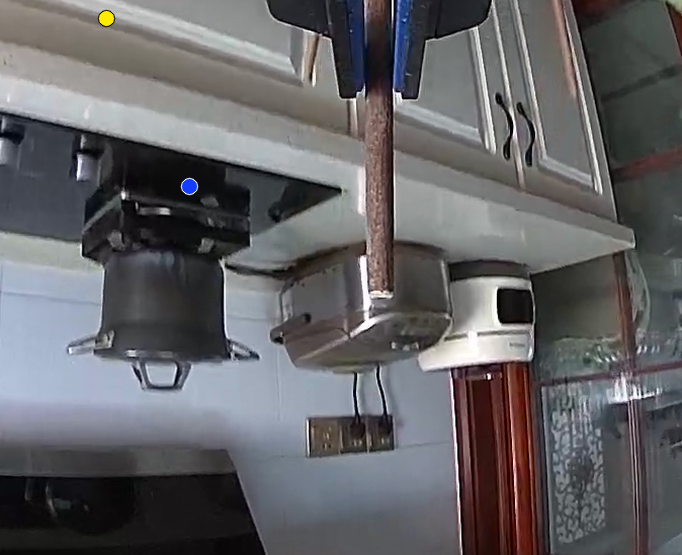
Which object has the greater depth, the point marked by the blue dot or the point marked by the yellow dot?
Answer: point marked by the blue dot
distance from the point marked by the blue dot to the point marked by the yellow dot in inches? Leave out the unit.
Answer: 10.4
